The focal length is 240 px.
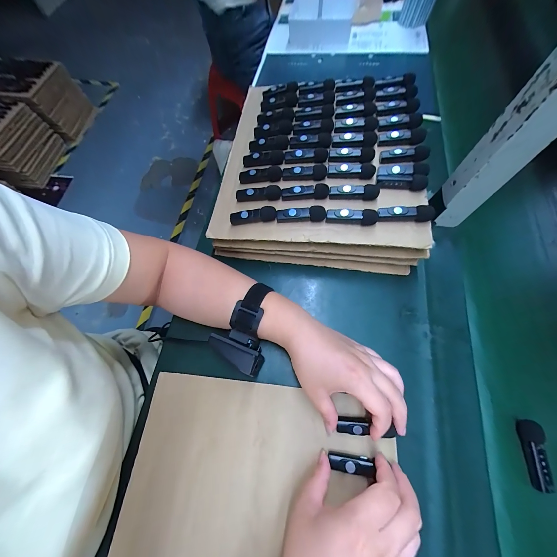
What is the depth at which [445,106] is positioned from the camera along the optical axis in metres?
0.491

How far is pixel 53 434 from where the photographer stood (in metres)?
0.181

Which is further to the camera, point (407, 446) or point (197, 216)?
point (197, 216)

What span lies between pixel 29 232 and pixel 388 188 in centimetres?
37.7

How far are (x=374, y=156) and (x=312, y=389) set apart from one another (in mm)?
322

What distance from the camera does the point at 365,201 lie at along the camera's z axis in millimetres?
322

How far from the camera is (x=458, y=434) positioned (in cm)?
26.3

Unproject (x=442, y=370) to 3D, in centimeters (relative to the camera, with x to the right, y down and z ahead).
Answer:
(20.3, 11.4, 29.2)

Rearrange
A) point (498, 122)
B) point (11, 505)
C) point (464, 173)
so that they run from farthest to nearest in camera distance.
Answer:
point (464, 173)
point (498, 122)
point (11, 505)

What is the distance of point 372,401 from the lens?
229 mm

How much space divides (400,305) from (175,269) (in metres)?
0.305

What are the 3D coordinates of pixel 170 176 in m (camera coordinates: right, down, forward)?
(-0.653, -0.621, 1.430)

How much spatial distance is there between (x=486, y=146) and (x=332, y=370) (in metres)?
0.301

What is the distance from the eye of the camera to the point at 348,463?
9.82 inches

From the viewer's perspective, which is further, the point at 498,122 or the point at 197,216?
the point at 197,216

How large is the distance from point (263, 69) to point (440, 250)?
0.572m

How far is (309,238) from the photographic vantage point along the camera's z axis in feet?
1.011

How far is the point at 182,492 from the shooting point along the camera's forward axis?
0.261 m

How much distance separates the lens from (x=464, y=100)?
0.536m

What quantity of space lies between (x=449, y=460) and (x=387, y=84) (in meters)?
0.540

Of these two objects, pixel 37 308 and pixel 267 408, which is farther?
pixel 267 408

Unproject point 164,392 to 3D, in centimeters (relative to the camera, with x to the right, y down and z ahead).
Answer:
(-14.5, 14.6, 30.0)

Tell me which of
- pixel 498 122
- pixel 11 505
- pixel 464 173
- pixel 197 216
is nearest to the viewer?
pixel 11 505
